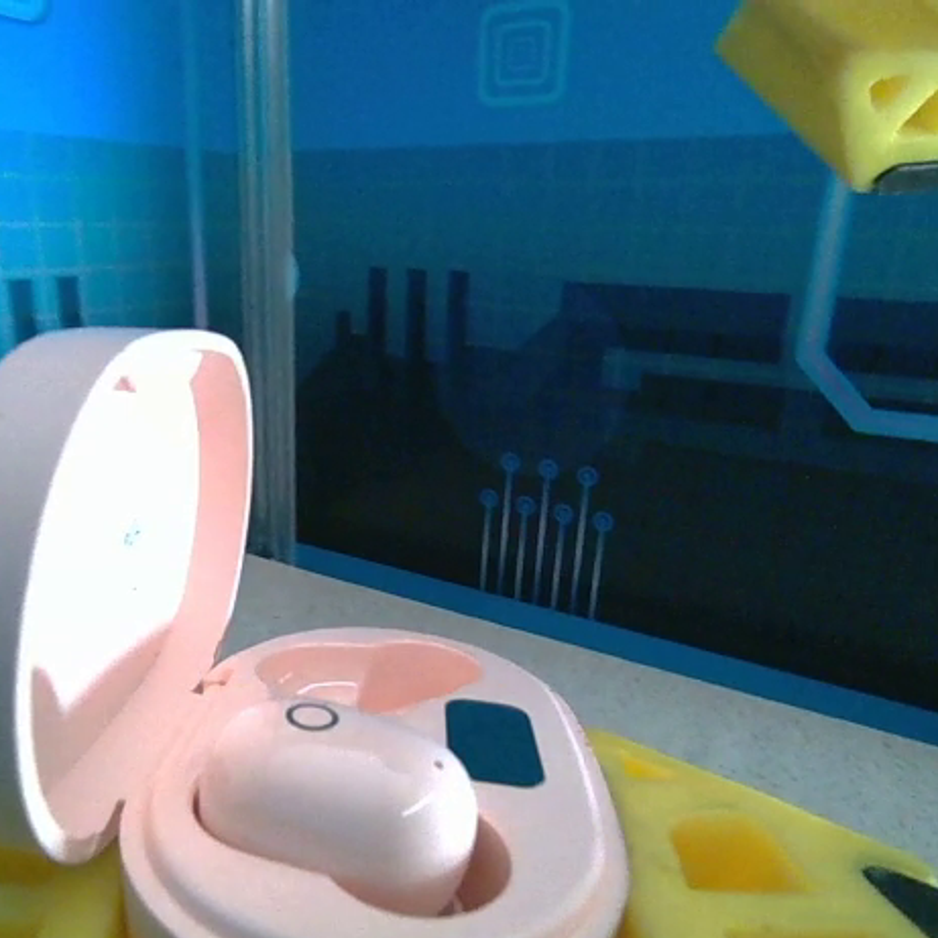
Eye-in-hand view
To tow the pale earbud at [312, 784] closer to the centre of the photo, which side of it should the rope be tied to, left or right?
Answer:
right
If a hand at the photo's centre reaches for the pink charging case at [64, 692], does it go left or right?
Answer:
left
